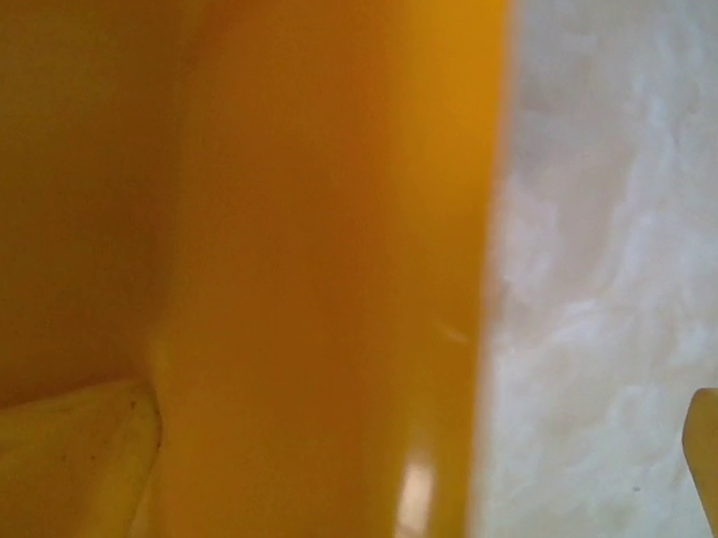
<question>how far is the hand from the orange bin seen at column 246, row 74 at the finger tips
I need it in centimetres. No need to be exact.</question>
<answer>7 centimetres</answer>
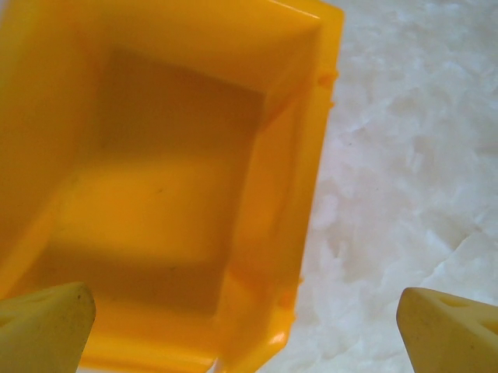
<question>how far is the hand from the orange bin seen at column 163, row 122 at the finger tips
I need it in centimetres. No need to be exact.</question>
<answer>13 centimetres</answer>
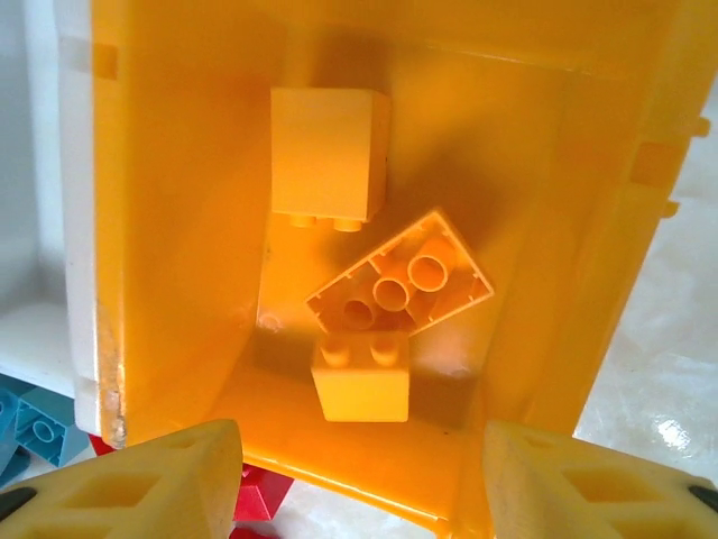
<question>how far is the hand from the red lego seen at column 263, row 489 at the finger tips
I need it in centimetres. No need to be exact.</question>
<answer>12 centimetres</answer>
